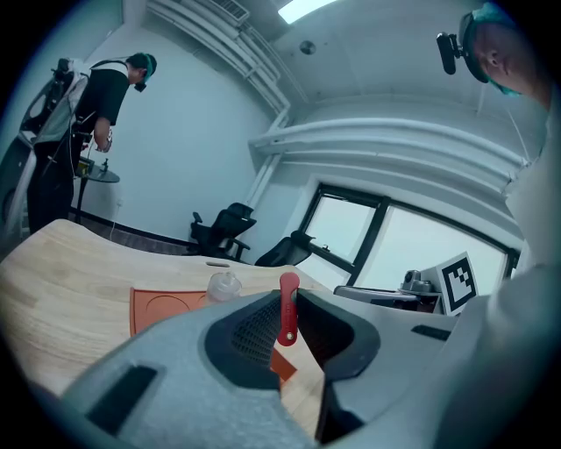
Q: Find the distance between pixel (354, 215) and the camera.
A) 1.51 metres
B) 3.25 metres
C) 1.03 metres
D) 2.22 metres
A: A
Q: Estimate the distance between the camera and pixel (294, 265).
A) 1.23 metres
B) 0.67 metres
A: A
Q: Check whether the distance from the camera to pixel (316, 130) exceeds 1.6 metres.
A) Yes
B) No
A: B
Q: What's the distance to pixel (317, 223) from the camera position?
A) 2.65 metres
B) 1.79 metres
A: B
